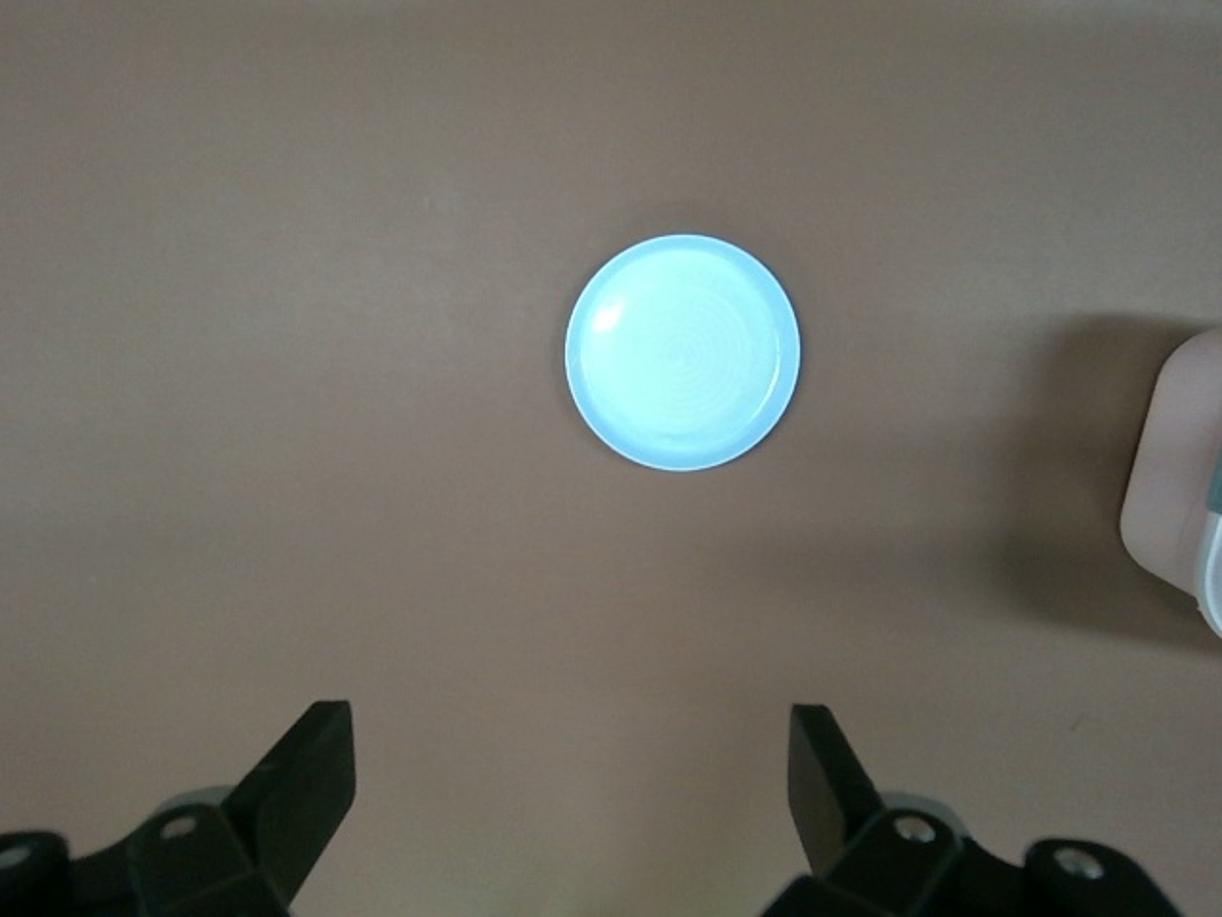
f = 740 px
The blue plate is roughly 0.187 metres across.
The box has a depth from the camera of 0.519 metres.
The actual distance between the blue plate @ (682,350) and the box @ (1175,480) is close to 0.366 metres.
